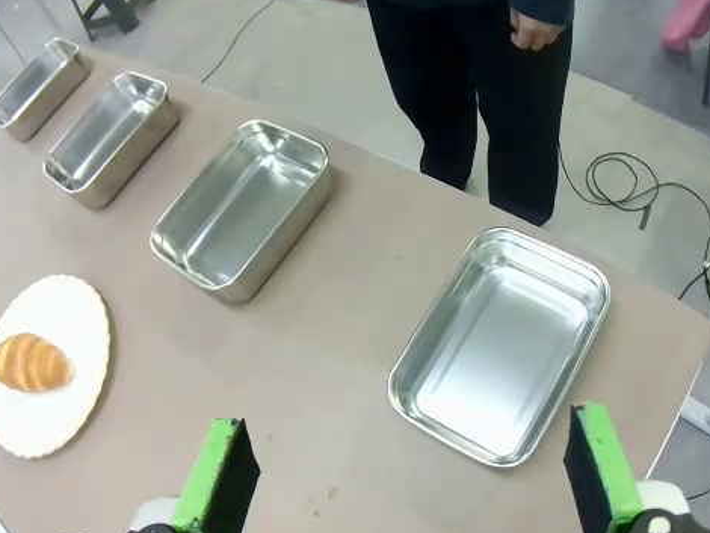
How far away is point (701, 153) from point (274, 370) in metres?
1.586

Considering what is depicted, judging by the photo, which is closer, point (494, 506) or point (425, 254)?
point (494, 506)

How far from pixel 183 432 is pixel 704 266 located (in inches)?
55.34

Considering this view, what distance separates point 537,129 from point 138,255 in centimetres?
79.2

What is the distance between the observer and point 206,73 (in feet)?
7.008

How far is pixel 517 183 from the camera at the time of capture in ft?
3.987

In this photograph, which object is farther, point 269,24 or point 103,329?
point 269,24

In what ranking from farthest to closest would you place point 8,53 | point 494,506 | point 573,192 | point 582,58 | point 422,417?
point 8,53
point 582,58
point 573,192
point 422,417
point 494,506

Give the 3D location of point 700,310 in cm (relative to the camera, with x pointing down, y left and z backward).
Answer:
(10.3, -91.8, -124.9)

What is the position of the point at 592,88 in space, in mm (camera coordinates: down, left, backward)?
(-622, -797, -1671)

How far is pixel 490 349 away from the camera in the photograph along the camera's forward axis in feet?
1.519

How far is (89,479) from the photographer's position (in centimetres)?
49.4

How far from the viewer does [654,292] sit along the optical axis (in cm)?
44.8

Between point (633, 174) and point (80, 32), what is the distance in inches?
109.52

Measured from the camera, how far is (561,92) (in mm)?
966

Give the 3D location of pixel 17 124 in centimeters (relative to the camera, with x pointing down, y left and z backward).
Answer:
(-23.6, 54.4, -74.1)

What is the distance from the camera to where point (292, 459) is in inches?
18.06

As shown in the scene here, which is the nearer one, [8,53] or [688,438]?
[688,438]

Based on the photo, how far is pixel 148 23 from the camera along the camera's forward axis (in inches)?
96.97

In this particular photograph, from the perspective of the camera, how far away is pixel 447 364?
46.6cm

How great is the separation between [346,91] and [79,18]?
6.253 feet

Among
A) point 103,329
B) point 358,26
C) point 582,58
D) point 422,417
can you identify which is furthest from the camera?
point 358,26

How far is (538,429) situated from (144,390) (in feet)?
1.262
